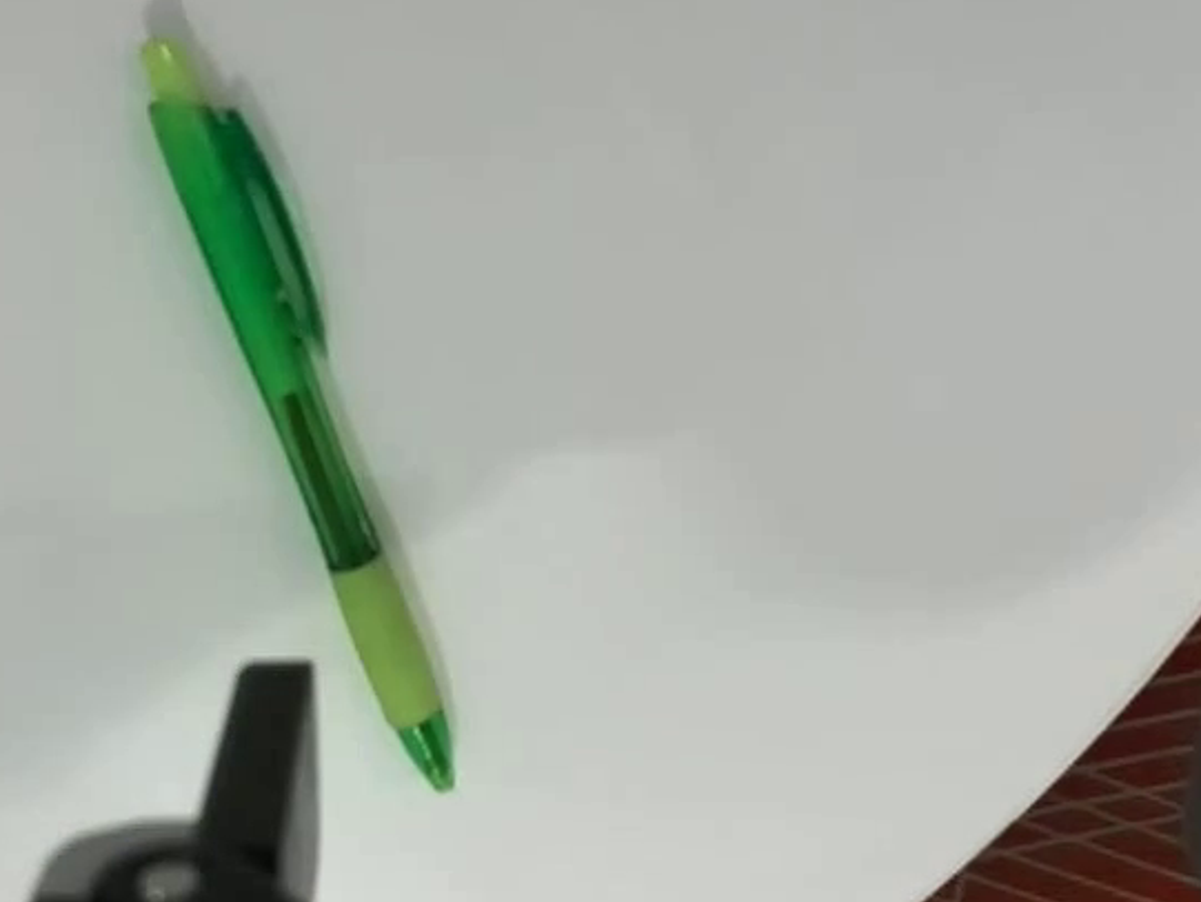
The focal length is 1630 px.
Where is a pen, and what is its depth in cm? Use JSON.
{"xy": [291, 394], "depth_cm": 26.3}
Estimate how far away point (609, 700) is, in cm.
29.6
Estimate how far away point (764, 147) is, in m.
0.257
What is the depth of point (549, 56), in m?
0.250
